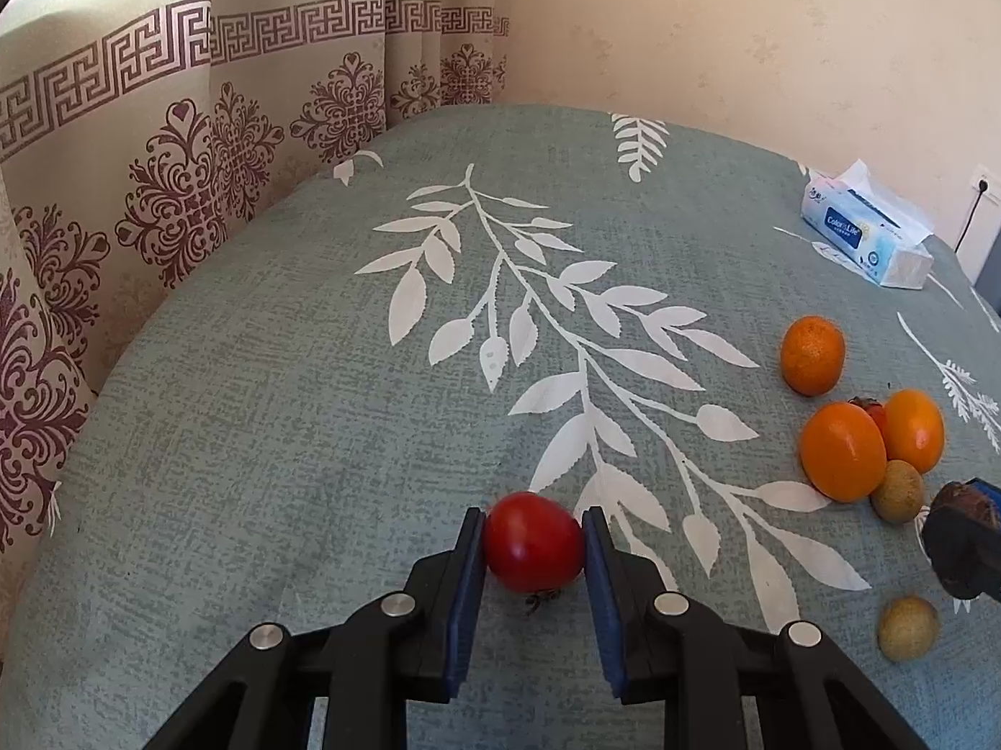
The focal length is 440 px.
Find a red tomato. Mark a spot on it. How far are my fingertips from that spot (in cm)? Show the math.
Where the fingertips would meet: at (533, 523), depth ≈ 13.1 cm
Red tomato: at (533, 541), depth ≈ 10.5 cm
Forward = object depth - fingertip depth = 10.5 - 13.1 = -2.6 cm
Right of the fingertips ≈ 0.0 cm
Down from the fingertips ≈ -0.2 cm
Straight-line distance = √(forward² + right² + down²) = √((-2.6)² + 0.0² + (-0.2)²) = 2.6 cm
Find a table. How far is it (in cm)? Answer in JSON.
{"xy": [266, 437], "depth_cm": 14.0}
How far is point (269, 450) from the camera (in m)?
0.137
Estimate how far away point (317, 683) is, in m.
0.063
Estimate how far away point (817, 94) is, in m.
0.736
